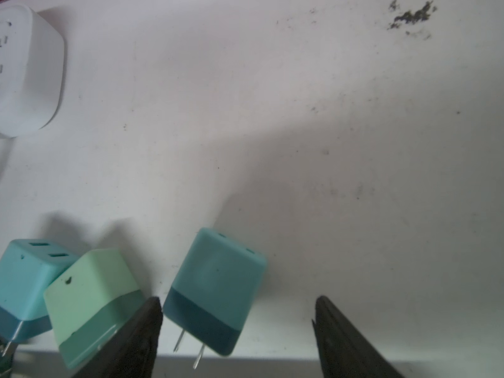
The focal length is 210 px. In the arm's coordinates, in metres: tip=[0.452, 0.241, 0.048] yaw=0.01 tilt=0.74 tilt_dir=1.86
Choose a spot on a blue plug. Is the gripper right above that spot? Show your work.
Blue plug: pixel (23, 284)
Where the gripper would land: (240, 301)
Gap right in the picture ≈ -0.132 m
Gap up in the picture ≈ 0.003 m
Picture right, in the arm's axes = (cos(yaw), sin(yaw)) = (cos(0.01), sin(0.01)) = (1.000, 0.010)
Picture up, in the arm's axes = (-sin(yaw), cos(yaw)) = (-0.010, 1.000)
Move = gap right × picture right + gap up × picture up = -0.132 × (1.000, 0.010) + 0.003 × (-0.010, 1.000) = (-0.132, 0.002) m
Goal = tip + move = (0.452, 0.241) + (-0.132, 0.002) = (0.320, 0.243) m
Length of the move = √((-0.132)² + 0.002²) = 0.132 m
Lined up (within 0.02 m)? 0.132 ≥ 0.02, so no
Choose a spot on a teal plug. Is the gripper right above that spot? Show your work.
Teal plug: pixel (214, 287)
Where the gripper would land: (240, 301)
Gap right in the picture ≈ -0.012 m
Gap up in the picture ≈ 0.006 m
Picture right, in the arm's axes = (cos(yaw), sin(yaw)) = (cos(0.01), sin(0.01)) = (1.000, 0.010)
Picture up, in the arm's axes = (-sin(yaw), cos(yaw)) = (-0.010, 1.000)
Move = gap right × picture right + gap up × picture up = -0.012 × (1.000, 0.010) + 0.006 × (-0.010, 1.000) = (-0.012, 0.006) m
Goal = tip + move = (0.452, 0.241) + (-0.012, 0.006) = (0.440, 0.247) m
Length of the move = √((-0.012)² + 0.006²) = 0.013 m
Lined up (within 0.02 m)? 0.013 < 0.02, so yes
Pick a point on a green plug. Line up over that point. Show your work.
Green plug: pixel (90, 301)
Where the gripper would land: (240, 301)
Gap right in the picture ≈ -0.082 m
Gap up in the picture ≈ -0.003 m
Picture right, in the arm's axes = (cos(yaw), sin(yaw)) = (cos(0.01), sin(0.01)) = (1.000, 0.010)
Picture up, in the arm's axes = (-sin(yaw), cos(yaw)) = (-0.010, 1.000)
Move = gap right × picture right + gap up × picture up = -0.082 × (1.000, 0.010) + (-0.003) × (-0.010, 1.000) = (-0.082, -0.004) m
Goal = tip + move = (0.452, 0.241) + (-0.082, -0.004) = (0.370, 0.237) m
Length of the move = √((-0.082)² + (-0.004)²) = 0.082 m
Already lined up (within 0.02 m)? 0.082 ≥ 0.02, so no
